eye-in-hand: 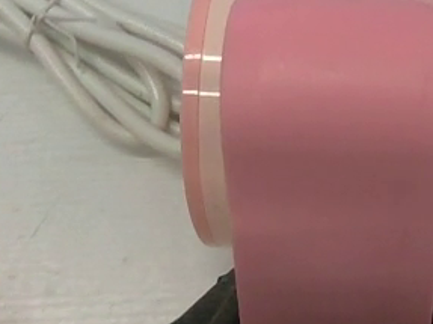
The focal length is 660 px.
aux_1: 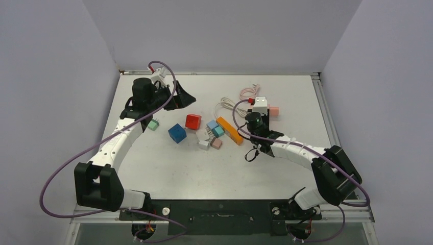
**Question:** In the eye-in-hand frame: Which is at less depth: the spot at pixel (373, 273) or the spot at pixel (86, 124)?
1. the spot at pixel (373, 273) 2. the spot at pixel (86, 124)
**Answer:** 1.

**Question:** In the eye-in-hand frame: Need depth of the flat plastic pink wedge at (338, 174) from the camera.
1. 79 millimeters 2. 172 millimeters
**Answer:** 1.

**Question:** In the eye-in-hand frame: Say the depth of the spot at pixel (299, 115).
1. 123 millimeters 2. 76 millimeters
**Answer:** 2.

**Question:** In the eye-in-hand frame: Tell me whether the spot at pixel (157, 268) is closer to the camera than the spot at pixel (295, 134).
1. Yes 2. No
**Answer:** 2.

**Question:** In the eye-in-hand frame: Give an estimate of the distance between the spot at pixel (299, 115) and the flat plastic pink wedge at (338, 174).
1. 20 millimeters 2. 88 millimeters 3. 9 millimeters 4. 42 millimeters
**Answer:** 3.

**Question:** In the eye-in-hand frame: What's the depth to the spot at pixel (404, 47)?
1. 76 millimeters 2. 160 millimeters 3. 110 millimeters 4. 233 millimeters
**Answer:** 1.

